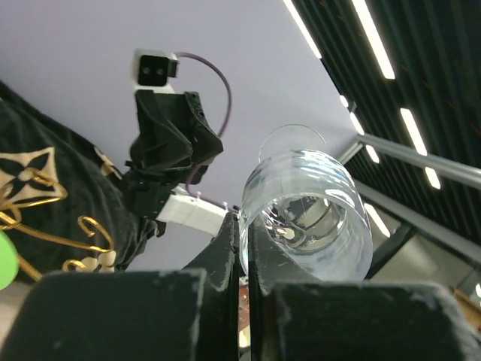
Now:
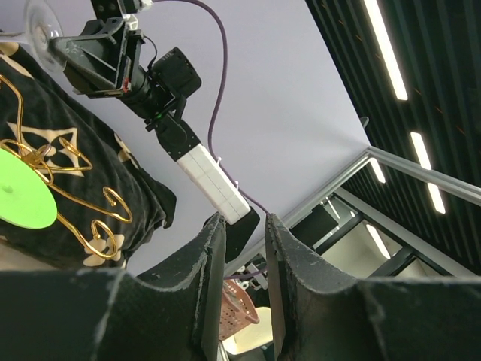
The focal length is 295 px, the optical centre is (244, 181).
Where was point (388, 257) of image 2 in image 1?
[388, 235]
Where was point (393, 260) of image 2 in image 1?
[393, 237]
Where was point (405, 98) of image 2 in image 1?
[392, 77]
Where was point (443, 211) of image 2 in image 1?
[439, 186]
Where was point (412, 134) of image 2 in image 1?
[401, 110]
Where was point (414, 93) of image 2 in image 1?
[401, 71]
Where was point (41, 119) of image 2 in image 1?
[13, 143]
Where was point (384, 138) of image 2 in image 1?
[373, 116]
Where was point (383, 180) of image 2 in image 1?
[377, 160]
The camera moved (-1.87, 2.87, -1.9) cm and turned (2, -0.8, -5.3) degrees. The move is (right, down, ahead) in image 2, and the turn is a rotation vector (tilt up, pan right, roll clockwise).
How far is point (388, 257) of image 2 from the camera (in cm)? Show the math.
In image 1: (388, 235)
Lens distortion: small
With the camera's turn undone = (388, 235) rotated by (-2, 0.8, 5.3) degrees = (388, 260)
Shift in y = 260 − 257 = 3 px, too small to triangulate
Estimated depth ≈ 429.4 cm
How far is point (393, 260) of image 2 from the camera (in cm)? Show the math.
In image 1: (393, 237)
Lens distortion: small
With the camera's turn undone = (393, 237) rotated by (-2, 0.8, 5.3) degrees = (393, 262)
Shift in y = 262 − 260 = 2 px, too small to triangulate
Estimated depth ≈ 417.4 cm
